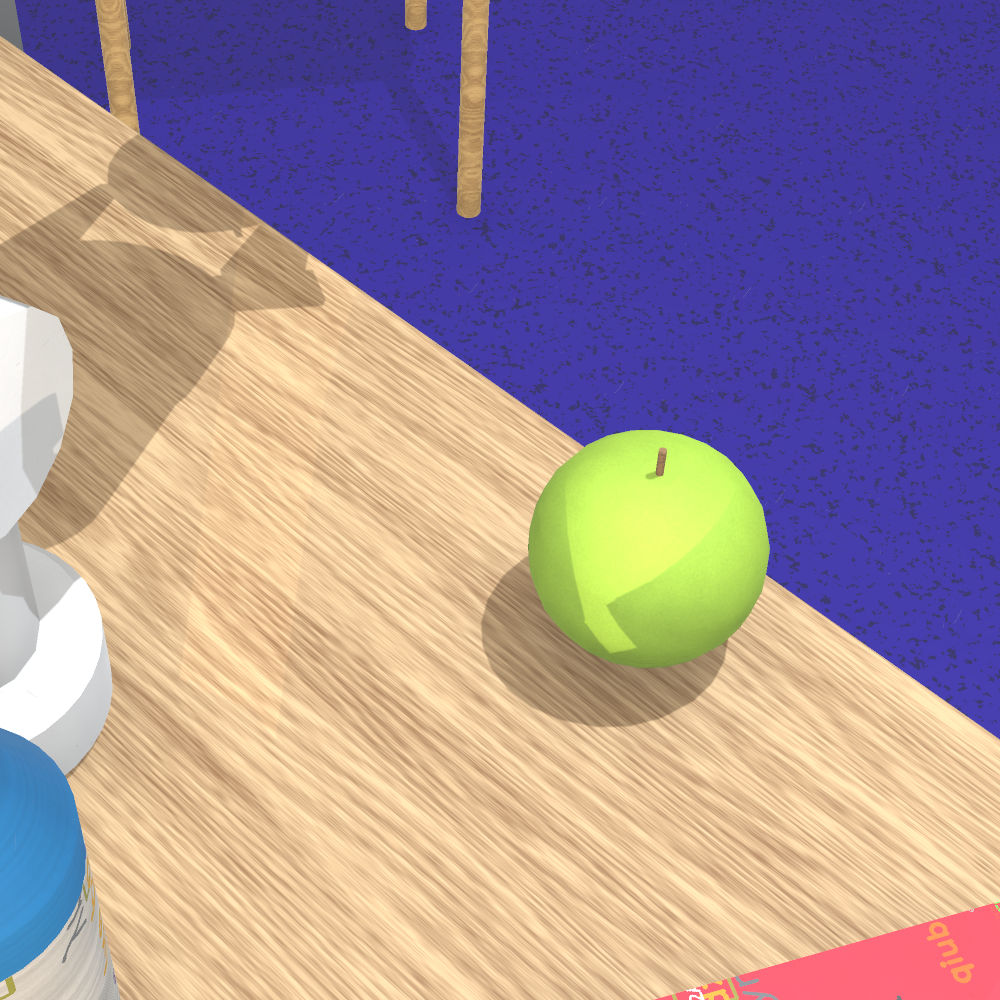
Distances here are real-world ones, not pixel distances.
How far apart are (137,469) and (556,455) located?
0.148 metres

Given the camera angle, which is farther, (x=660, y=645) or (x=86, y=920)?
(x=660, y=645)

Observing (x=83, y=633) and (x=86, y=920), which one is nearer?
(x=86, y=920)

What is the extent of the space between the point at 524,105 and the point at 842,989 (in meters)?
1.948

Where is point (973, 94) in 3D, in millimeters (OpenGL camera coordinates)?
(603, 516, -2417)

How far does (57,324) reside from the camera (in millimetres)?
492

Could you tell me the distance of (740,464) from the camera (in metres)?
1.969

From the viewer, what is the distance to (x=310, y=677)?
60.9cm

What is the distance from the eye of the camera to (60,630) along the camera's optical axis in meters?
0.573

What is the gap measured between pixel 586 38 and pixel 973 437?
80.2 cm

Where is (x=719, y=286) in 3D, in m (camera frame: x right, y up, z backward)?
(0.249, 0.242, -2.153)

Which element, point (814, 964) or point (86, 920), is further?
point (814, 964)

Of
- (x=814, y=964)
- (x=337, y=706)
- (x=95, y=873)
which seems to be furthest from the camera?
(x=337, y=706)

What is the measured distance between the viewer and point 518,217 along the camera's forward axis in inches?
87.37

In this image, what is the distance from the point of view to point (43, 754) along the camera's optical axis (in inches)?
17.77

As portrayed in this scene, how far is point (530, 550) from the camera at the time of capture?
1.965 feet

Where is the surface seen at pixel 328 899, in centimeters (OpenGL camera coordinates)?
(-5.0, -11.7, -55.6)

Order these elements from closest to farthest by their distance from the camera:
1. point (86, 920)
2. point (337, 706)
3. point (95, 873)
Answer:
1. point (86, 920)
2. point (95, 873)
3. point (337, 706)

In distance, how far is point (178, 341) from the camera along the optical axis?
27.93 inches

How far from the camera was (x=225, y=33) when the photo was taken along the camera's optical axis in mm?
2440

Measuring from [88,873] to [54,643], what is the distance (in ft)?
0.419

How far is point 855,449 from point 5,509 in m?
1.575

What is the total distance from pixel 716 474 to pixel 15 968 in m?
0.260
